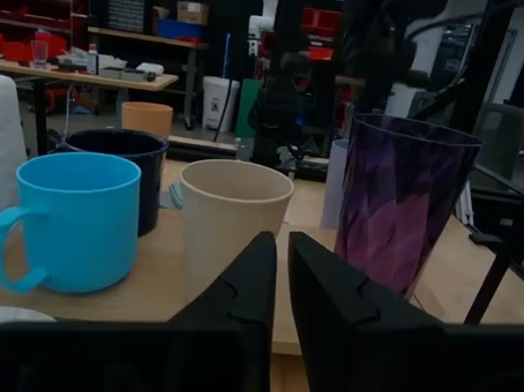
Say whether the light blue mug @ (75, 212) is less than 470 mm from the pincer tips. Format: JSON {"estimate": true}
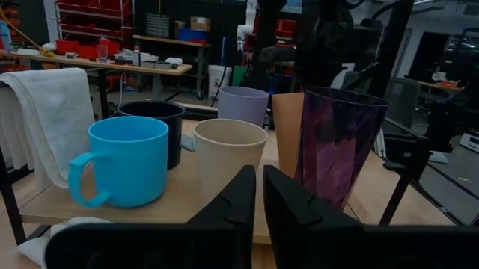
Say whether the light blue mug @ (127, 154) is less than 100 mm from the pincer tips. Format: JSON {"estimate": false}
